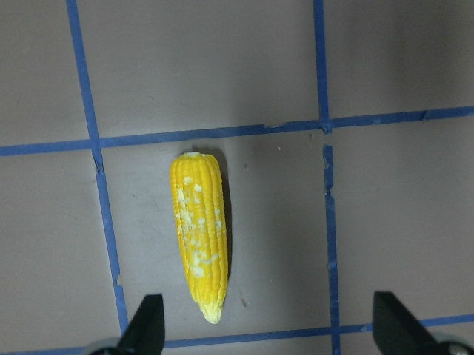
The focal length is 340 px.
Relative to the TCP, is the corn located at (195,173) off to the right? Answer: nope
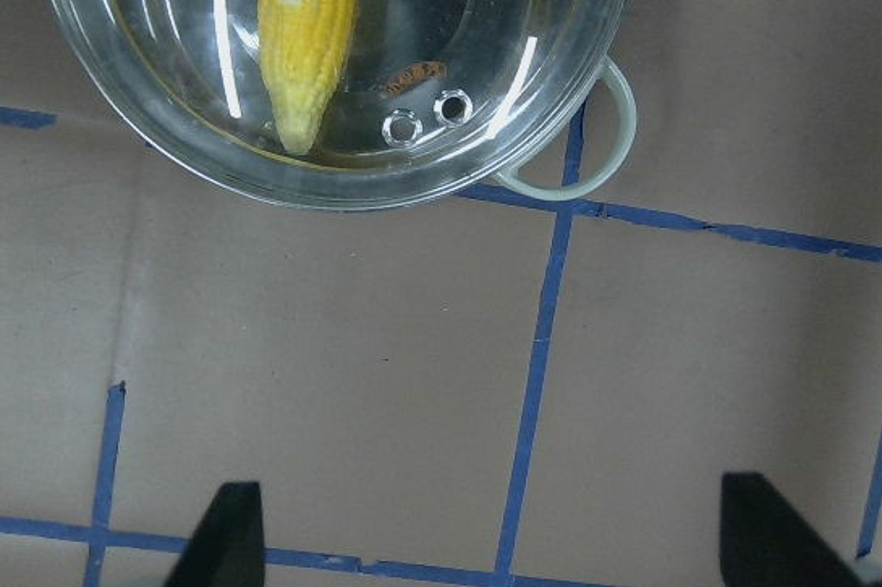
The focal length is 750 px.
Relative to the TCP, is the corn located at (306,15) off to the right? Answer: nope
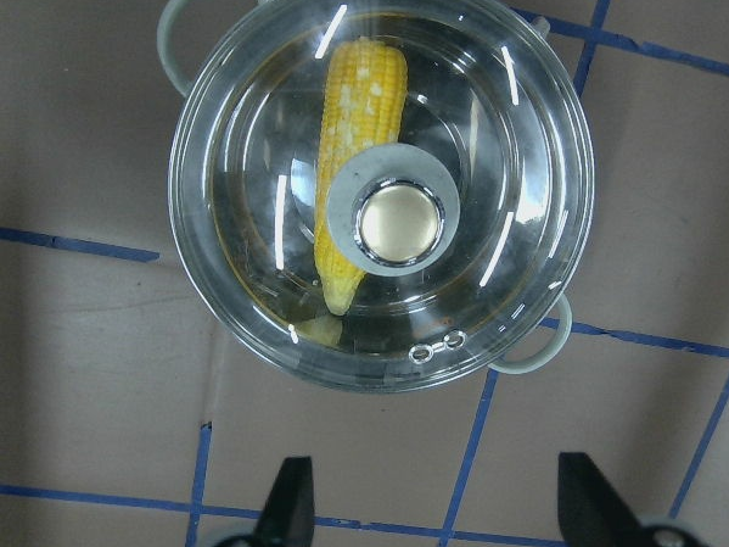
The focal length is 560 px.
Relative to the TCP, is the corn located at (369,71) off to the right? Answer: nope
